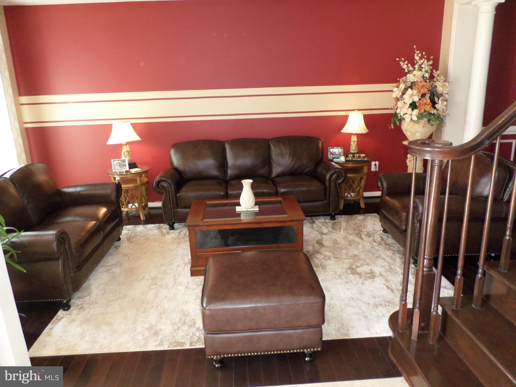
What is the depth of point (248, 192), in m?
3.416
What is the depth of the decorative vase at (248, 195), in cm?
348.8
